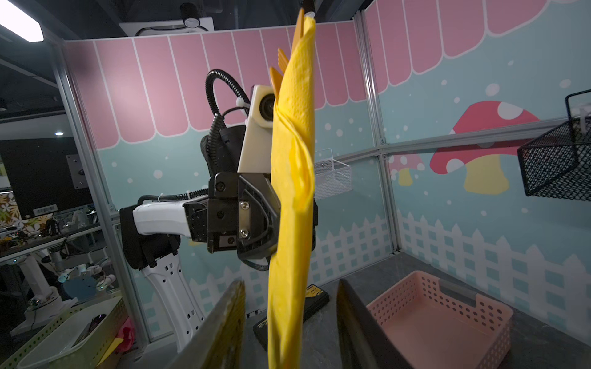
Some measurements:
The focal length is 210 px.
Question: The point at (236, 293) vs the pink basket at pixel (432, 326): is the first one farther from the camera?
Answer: No.

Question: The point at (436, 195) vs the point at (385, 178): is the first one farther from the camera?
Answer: No.

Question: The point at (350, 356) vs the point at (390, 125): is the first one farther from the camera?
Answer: No.

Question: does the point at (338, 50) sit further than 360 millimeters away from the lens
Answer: Yes.

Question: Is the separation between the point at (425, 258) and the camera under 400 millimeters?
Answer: No.

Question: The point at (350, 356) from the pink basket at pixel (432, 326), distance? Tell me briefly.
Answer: 629 millimeters or so.

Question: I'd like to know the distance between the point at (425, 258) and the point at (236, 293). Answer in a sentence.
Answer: I'd say 954 millimeters.

